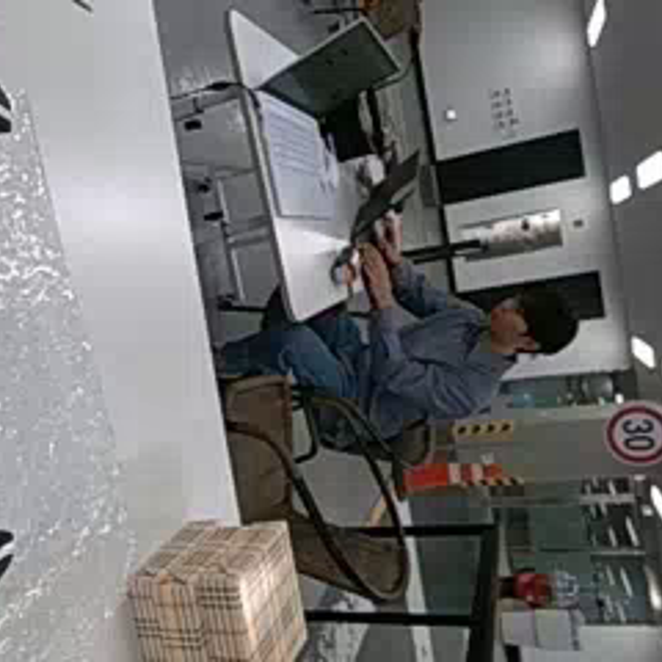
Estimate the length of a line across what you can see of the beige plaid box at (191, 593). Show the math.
True size ≈ 12.9 cm
Edge pixels: (131, 593), (296, 593)
Size in pixels = 296 - 131 = 165 px
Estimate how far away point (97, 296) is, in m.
0.457
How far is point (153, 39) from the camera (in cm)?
58.9
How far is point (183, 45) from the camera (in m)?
2.387
